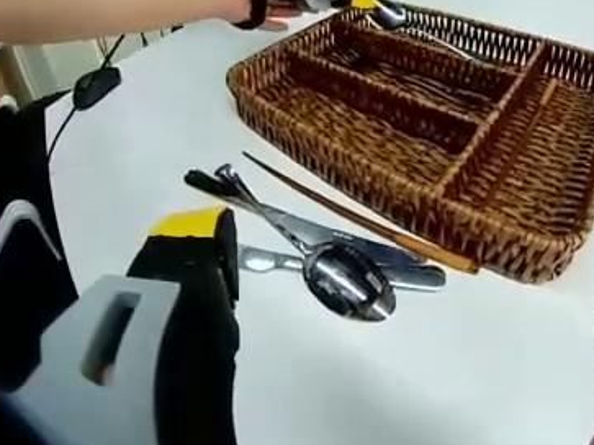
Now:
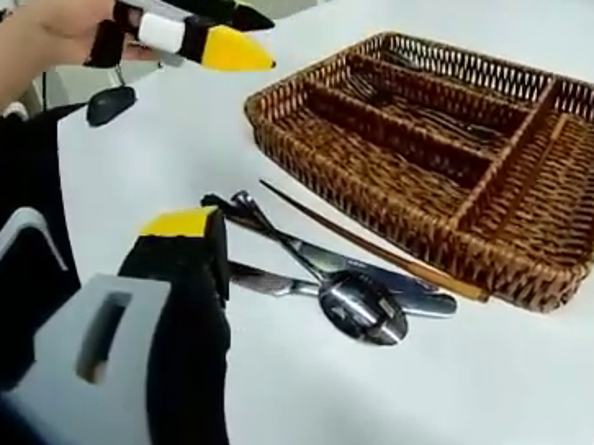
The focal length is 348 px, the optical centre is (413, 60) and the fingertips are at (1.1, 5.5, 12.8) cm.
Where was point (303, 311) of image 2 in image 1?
[289, 287]
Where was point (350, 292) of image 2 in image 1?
[335, 266]
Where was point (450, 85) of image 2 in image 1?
[436, 50]
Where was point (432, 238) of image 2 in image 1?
[418, 206]
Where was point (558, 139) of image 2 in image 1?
[548, 105]
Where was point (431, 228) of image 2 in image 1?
[416, 195]
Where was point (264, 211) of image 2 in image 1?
[247, 184]
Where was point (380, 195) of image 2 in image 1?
[363, 162]
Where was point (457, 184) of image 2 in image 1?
[444, 150]
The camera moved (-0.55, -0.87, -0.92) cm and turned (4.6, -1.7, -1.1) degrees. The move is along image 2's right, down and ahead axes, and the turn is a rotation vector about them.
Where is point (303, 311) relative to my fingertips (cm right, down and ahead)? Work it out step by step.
Same point in image 1: (289, 287)
Lens distortion: too large to triangulate
Depth ≈ 18.4 cm
Right of the camera ≈ -7.6 cm
Down from the camera ≈ 17.3 cm
From the fingertips = (right, down, depth) - fingertips = (-7.6, 17.3, 18.4) - (1.1, 5.5, 12.8) = (-8.7, 11.8, 5.6) cm
Between the fingers? no
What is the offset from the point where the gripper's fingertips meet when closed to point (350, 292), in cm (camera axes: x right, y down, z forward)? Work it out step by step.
Same point in image 1: (335, 266)
Lens distortion: too large to triangulate
Depth ≈ 20.0 cm
Right of the camera ≈ -4.4 cm
Down from the camera ≈ 16.2 cm
From the fingertips = (right, down, depth) - fingertips = (-4.4, 16.2, 20.0) - (1.1, 5.5, 12.8) = (-5.5, 10.7, 7.2) cm
Between the fingers? no
